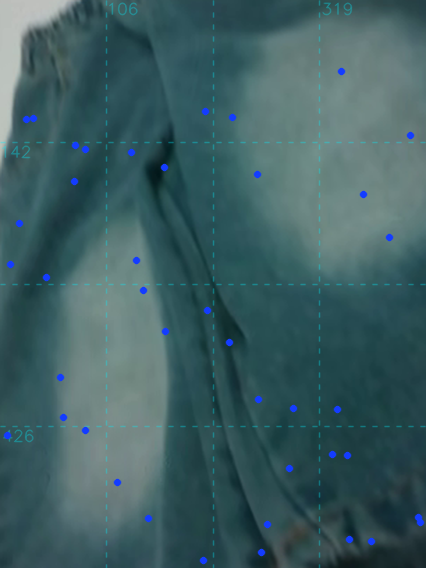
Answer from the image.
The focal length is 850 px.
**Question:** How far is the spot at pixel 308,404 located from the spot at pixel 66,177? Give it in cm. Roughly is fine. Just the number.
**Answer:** 28

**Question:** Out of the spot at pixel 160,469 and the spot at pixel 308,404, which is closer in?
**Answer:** spot at pixel 308,404

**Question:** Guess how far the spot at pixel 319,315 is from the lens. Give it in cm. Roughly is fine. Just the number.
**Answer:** 30

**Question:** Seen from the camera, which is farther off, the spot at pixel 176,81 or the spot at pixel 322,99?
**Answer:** spot at pixel 176,81

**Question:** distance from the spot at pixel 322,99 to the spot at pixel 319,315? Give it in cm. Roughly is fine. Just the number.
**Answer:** 11

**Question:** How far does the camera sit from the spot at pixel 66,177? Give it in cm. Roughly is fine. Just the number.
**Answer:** 50

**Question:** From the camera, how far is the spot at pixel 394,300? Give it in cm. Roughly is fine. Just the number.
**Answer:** 28

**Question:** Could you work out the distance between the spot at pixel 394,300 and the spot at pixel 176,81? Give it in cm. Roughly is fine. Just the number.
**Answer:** 19

